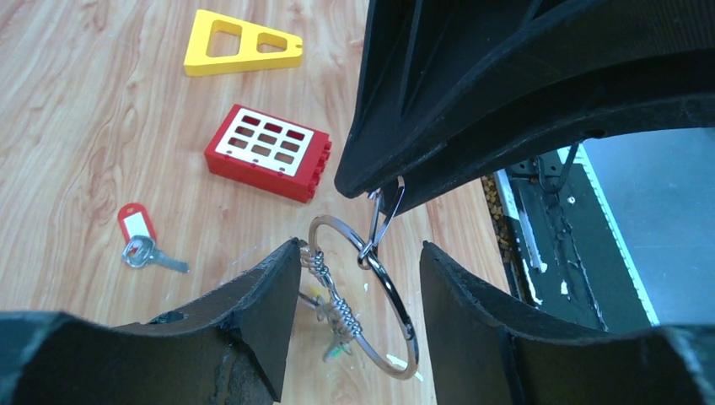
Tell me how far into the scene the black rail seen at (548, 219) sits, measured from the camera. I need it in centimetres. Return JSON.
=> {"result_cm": 39.0}
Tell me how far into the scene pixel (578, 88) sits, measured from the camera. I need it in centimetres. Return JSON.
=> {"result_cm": 10.1}
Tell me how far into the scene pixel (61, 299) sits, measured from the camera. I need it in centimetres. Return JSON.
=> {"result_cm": 26.9}
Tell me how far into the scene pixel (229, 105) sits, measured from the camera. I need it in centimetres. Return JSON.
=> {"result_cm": 38.6}
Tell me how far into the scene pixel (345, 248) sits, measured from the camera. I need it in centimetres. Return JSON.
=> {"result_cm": 33.2}
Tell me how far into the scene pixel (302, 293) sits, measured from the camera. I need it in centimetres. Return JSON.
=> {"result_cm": 30.4}
